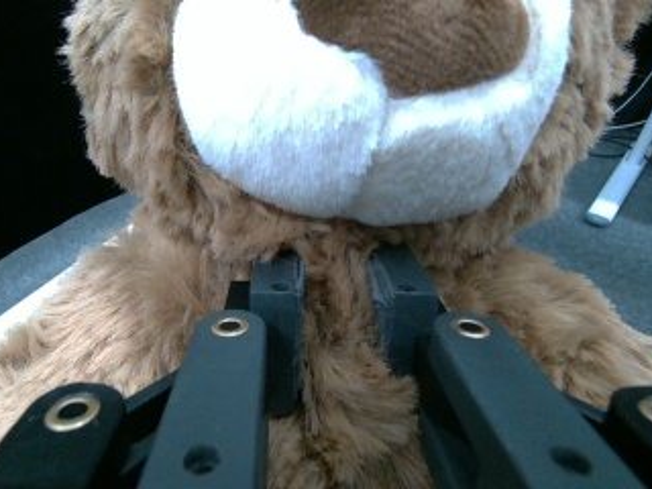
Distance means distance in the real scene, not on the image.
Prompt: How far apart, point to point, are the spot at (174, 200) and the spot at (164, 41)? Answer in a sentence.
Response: The spot at (174, 200) and the spot at (164, 41) are 3.4 cm apart.

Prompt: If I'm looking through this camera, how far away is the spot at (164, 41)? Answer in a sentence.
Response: The depth of the spot at (164, 41) is 8.8 cm.

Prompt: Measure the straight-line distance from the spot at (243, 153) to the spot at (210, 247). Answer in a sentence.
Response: The distance from the spot at (243, 153) to the spot at (210, 247) is 2.8 cm.

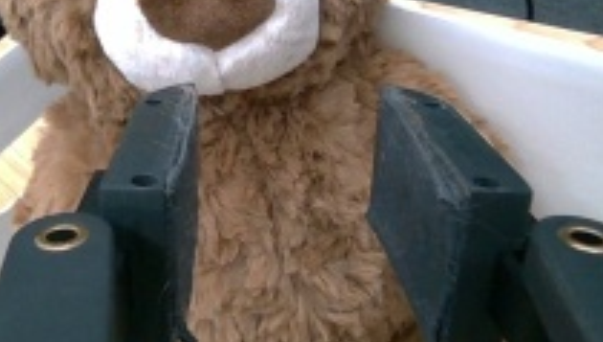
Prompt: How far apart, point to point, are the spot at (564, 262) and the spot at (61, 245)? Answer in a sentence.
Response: The spot at (564, 262) and the spot at (61, 245) are 5.5 cm apart.

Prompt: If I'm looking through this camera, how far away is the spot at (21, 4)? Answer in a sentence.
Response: The depth of the spot at (21, 4) is 17.5 cm.

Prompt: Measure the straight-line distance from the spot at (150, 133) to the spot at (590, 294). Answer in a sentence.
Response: The distance from the spot at (150, 133) to the spot at (590, 294) is 5.8 cm.

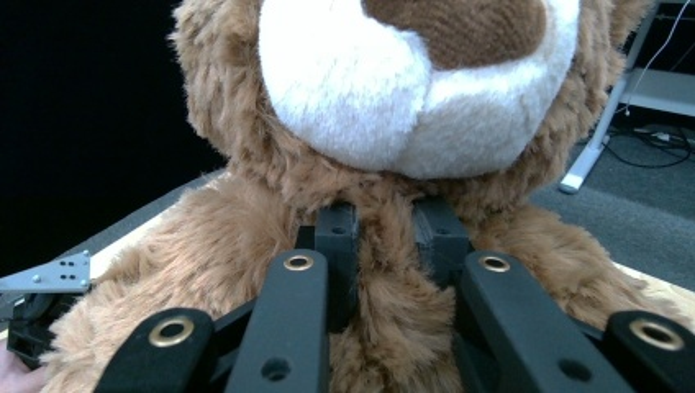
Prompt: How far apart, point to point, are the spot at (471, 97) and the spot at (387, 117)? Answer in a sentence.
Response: The spot at (471, 97) and the spot at (387, 117) are 2.0 cm apart.

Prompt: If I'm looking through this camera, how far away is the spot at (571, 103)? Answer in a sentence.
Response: The depth of the spot at (571, 103) is 9.4 cm.

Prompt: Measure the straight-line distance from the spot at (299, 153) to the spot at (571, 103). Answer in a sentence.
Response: The distance from the spot at (299, 153) to the spot at (571, 103) is 7.4 cm.

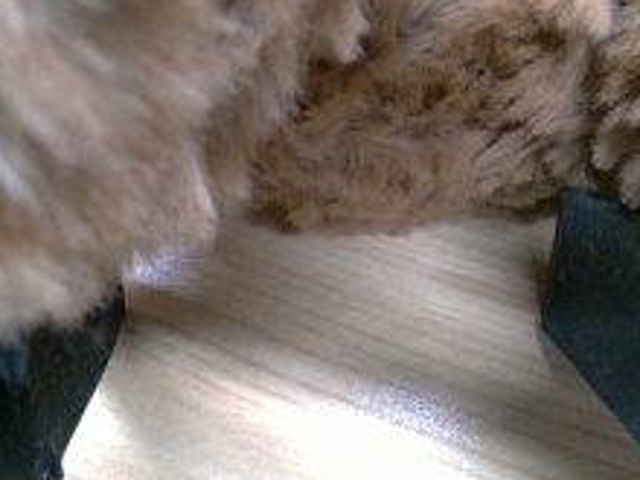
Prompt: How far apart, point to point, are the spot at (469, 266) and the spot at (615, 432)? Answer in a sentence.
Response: The spot at (469, 266) and the spot at (615, 432) are 3.3 cm apart.

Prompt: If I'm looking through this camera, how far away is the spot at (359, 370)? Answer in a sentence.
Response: The depth of the spot at (359, 370) is 10.3 cm.

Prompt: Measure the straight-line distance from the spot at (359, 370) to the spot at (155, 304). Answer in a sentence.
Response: The distance from the spot at (359, 370) to the spot at (155, 304) is 3.5 cm.

